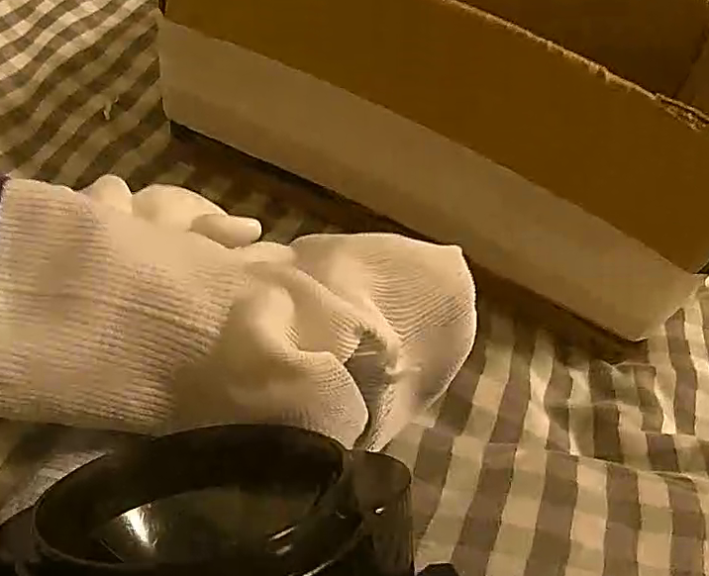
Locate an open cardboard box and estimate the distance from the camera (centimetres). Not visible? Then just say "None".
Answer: [457, 137], 19.1 cm
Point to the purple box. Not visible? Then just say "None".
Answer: None
